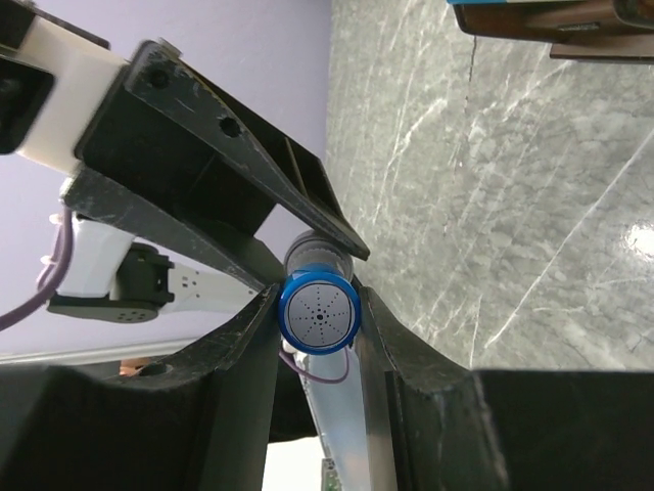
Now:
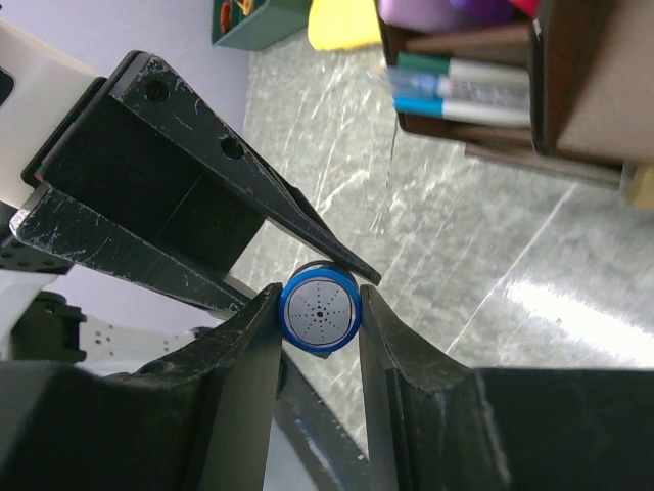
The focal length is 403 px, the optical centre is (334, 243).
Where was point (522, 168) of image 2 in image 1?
[626, 63]
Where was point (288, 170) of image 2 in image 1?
[370, 111]
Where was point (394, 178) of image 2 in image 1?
[473, 102]
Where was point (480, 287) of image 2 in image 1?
[568, 218]
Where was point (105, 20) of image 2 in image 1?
out of view
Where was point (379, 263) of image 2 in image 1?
[457, 199]
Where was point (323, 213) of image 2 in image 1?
[402, 152]
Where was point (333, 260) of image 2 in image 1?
moved
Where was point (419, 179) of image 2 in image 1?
[500, 98]
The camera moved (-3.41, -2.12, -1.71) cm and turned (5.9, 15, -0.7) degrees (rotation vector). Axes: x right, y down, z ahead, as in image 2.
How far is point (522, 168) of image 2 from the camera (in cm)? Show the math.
Same point in image 1: (626, 63)
Lens distortion: small
Without the rotation = (626, 63) rotated by (-5.9, -15, 0.7) degrees = (483, 133)
Disparity in x = 483 − 522 = -39 px
Pixels from centre = 483 − 334 = 149 px
Depth = (focal length × move right − pixels from centre × move ahead) / disparity = (403 × (-3.41) − 149 × (-1.71)) / (-39) = (-1374.23 − (-254.79)) / (-39) = -1119.44 / (-39) = 28.7 cm
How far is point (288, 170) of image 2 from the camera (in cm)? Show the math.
Same point in image 1: (370, 111)
Lens distortion: small
Without the rotation = (370, 111) rotated by (-5.9, -15, 0.7) degrees = (265, 154)
Disparity in x = 265 − 288 = -23 px
Pixels from centre = 265 − 334 = -69 px
Depth = (focal length × move right − pixels from centre × move ahead) / disparity = (403 × (-3.41) − (-69) × (-1.71)) / (-23) = (-1374.23 − 117.99) / (-23) = -1492.22 / (-23) = 64.9 cm
